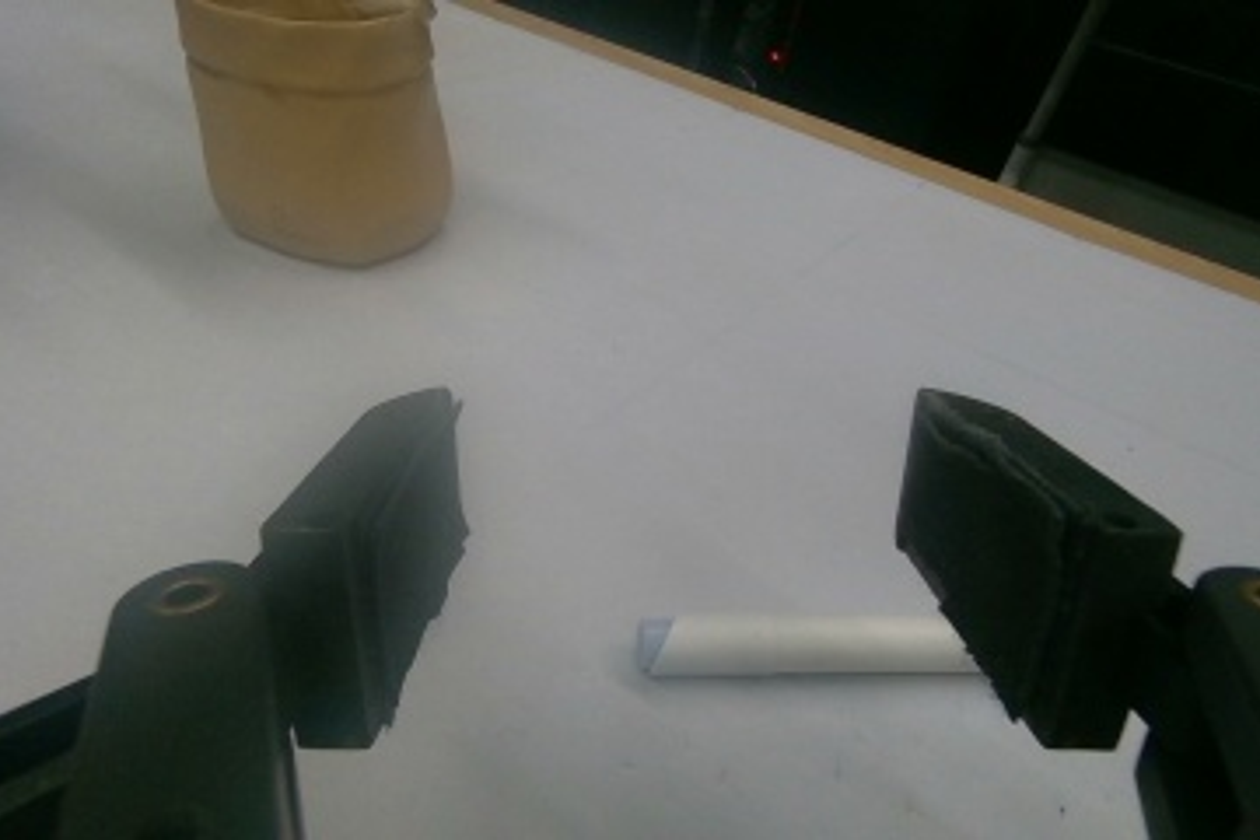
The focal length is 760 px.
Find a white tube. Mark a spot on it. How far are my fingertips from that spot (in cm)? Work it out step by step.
Where the fingertips would meet: at (681, 464), depth ≈ 11.2 cm
White tube: at (810, 642), depth ≈ 16.0 cm
Forward = object depth - fingertip depth = 16.0 - 11.2 = 4.8 cm
Right of the fingertips ≈ 3.1 cm
Down from the fingertips ≈ 4.0 cm
Total distance = √(forward² + right² + down²) = √(4.8² + 3.1² + 4.0²) = 7.0 cm
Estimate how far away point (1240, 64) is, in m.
1.226
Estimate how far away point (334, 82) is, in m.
0.224
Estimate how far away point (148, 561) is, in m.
0.164
